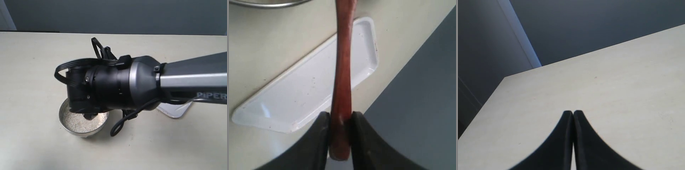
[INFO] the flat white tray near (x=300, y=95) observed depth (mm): 324
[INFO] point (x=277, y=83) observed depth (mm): 261
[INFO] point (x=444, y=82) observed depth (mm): 493
